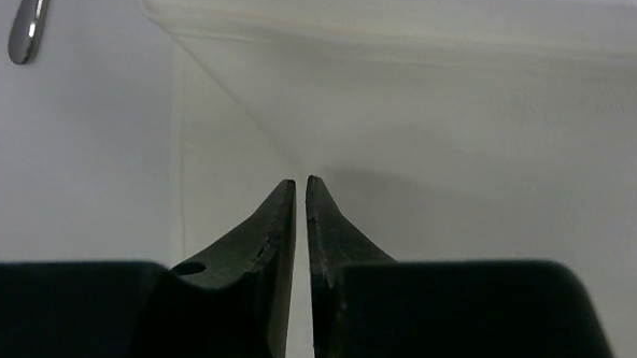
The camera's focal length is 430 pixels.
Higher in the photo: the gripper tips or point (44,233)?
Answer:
the gripper tips
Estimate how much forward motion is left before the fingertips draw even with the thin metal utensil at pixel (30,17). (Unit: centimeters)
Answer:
11.4 centimeters
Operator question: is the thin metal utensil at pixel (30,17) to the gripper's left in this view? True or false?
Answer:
true
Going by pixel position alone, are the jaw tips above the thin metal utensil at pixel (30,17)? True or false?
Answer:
false
